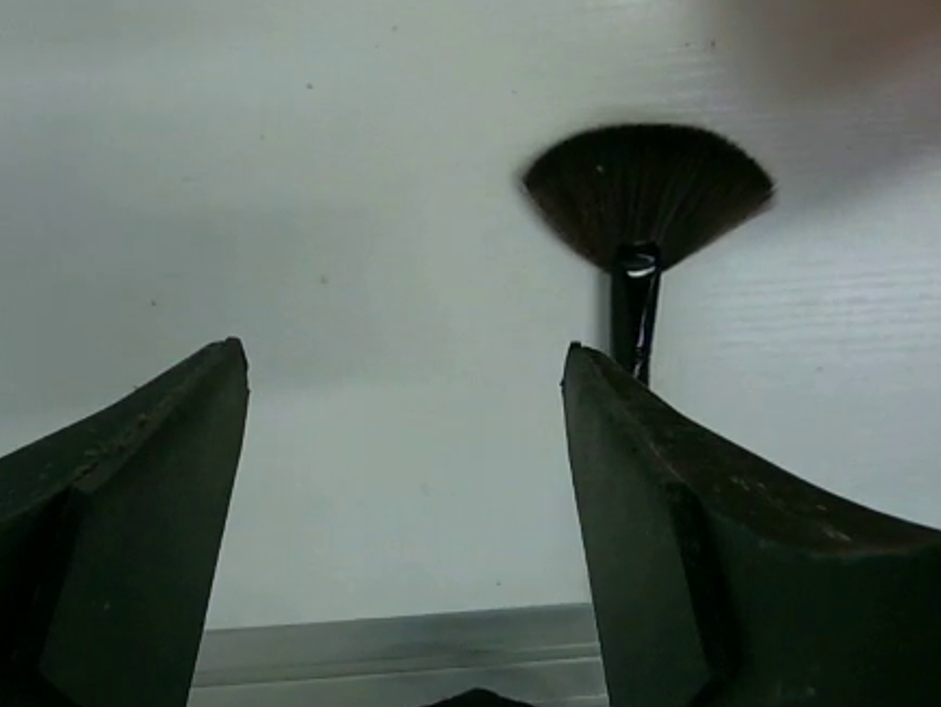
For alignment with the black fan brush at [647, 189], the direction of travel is right.
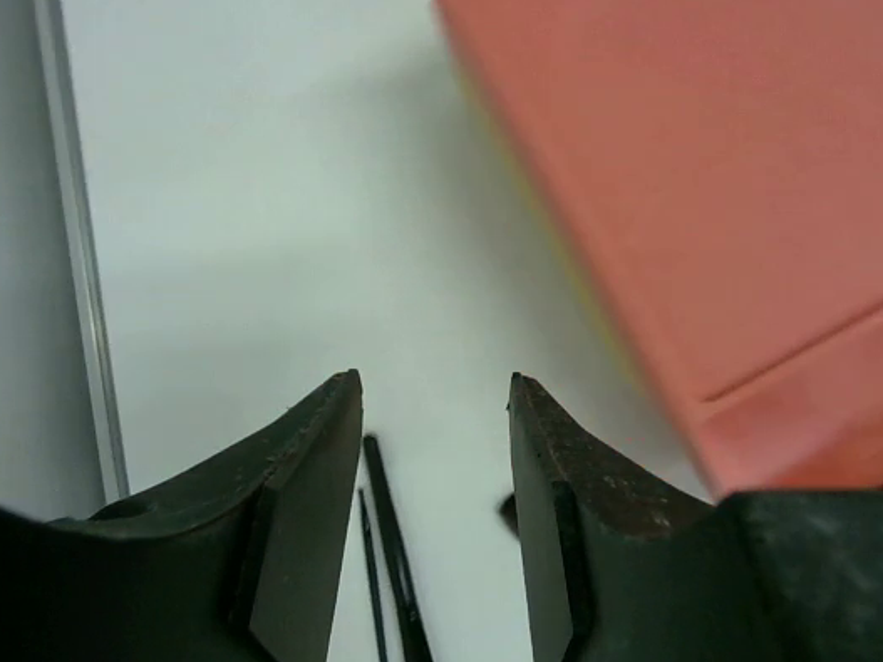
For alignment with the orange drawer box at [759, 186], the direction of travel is right.
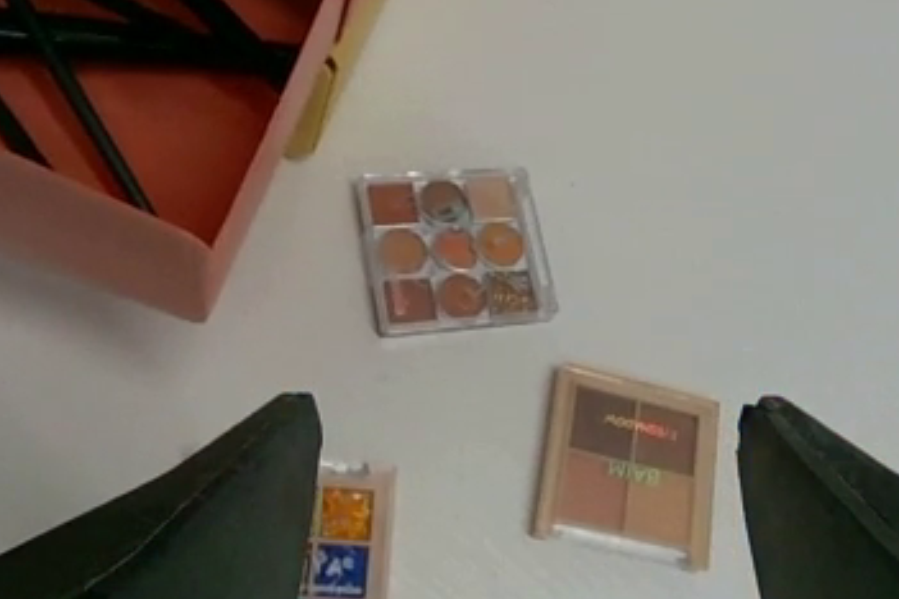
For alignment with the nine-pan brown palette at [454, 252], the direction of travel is left.
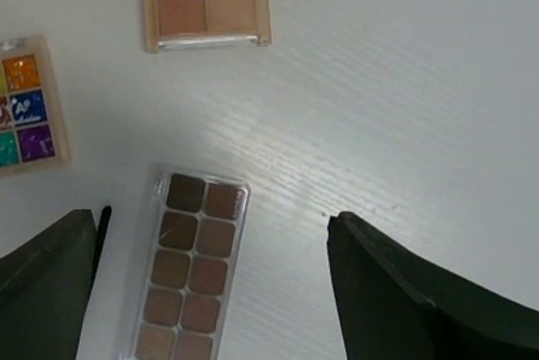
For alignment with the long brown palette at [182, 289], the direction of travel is left.
